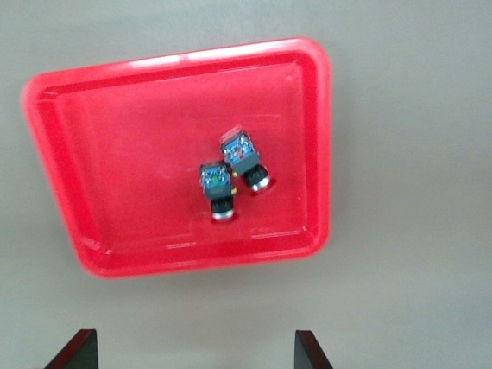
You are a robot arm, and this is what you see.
Input: How broad is the red tray near (124, 131) (meters)? Answer in a sentence.
Output: I'd put it at 0.331 m.
